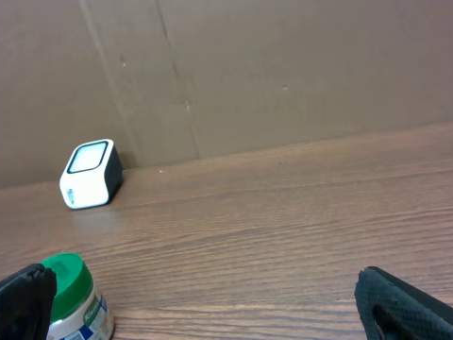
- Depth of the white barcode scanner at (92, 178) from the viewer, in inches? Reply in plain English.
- The white barcode scanner at (92, 178) is at a depth of 21.6 inches.
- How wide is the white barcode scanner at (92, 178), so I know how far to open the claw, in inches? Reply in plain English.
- The real-world width of the white barcode scanner at (92, 178) is close to 4.6 inches.
